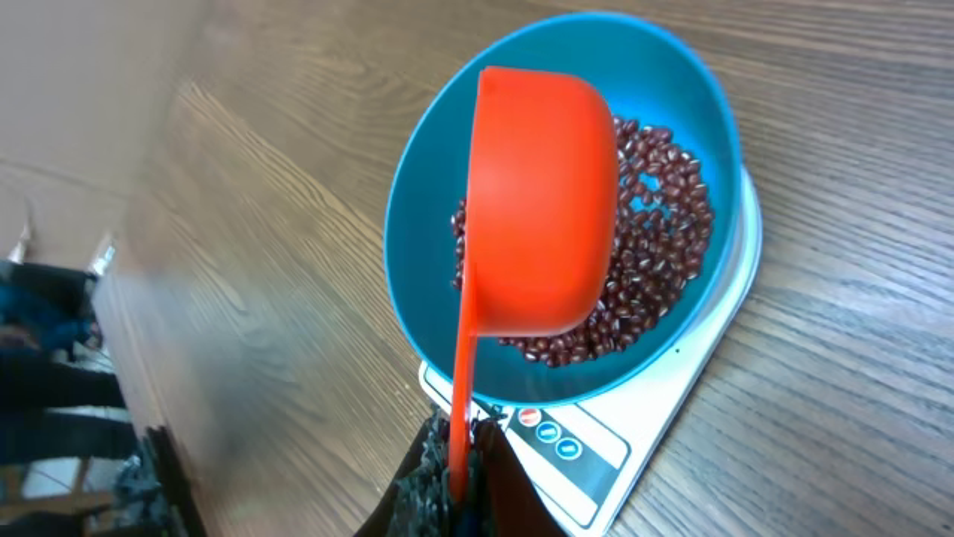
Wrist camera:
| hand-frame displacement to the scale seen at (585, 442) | 58 mm to the right / 119 mm down / 121 mm forward |
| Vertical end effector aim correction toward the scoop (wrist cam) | up |
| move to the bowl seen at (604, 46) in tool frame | 56 mm to the right / 71 mm up / 160 mm forward |
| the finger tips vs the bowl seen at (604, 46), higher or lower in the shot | lower |
